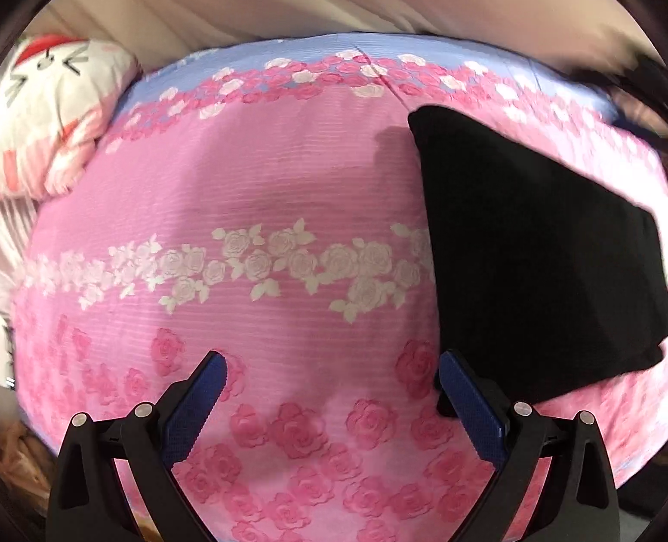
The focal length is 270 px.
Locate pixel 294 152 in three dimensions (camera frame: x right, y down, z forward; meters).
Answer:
(-0.035, -0.107, 0.224)

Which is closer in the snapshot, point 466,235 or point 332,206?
point 466,235

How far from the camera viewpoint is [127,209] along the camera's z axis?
0.742ft

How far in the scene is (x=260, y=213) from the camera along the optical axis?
0.675 feet

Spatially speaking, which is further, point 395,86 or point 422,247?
point 395,86

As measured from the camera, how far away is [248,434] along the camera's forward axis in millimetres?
151

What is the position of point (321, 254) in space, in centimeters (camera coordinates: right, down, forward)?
(-0.9, -1.2, 19.1)

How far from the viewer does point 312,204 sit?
20.4cm

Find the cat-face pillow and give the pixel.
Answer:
[51,115]

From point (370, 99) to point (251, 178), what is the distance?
15.6 centimetres

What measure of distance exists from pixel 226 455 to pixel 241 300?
11.6 centimetres

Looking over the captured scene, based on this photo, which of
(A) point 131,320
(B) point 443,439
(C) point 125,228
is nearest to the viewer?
(B) point 443,439

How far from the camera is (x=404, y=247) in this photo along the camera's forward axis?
0.615 feet

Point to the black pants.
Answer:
(542,256)

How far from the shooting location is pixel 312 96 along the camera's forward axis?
253 millimetres

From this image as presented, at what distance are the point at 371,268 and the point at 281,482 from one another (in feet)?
0.542

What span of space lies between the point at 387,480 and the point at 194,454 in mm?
142

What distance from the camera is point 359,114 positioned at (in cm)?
23.7

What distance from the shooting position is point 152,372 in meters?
0.168
